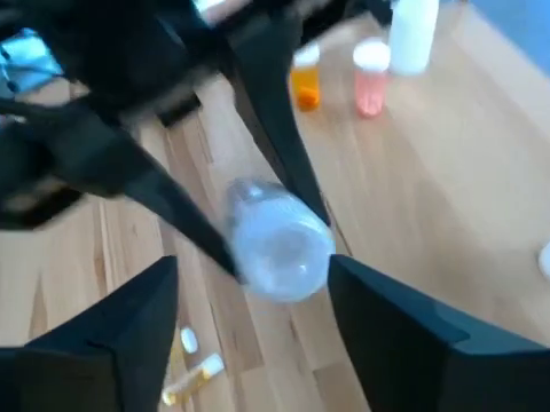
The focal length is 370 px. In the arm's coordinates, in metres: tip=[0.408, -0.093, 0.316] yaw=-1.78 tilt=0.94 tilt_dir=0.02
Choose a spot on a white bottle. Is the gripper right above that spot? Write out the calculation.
White bottle: at (414, 36)
Going straight down, the gripper lands at: (330, 382)
Offset right in the image: about 0.112 m
Offset up in the image: about 0.230 m
Image right, in the arm's axes = (cos(yaw), sin(yaw)) = (cos(-1.78), sin(-1.78)) = (-0.208, -0.978)
Image up, in the arm's axes = (-sin(yaw), cos(yaw)) = (0.978, -0.208)
Move = offset right * image right + offset up * image up = 0.112 * (-0.208, -0.978) + 0.230 * (0.978, -0.208) = (0.202, -0.157) m
Goal = tip + move = (0.408, -0.093) + (0.202, -0.157) = (0.610, -0.250) m
Distance to move = sqrt(0.202^2 + (-0.157)^2) = 0.256 m
Lined up (within 0.02 m)? 0.256 >= 0.02, so no
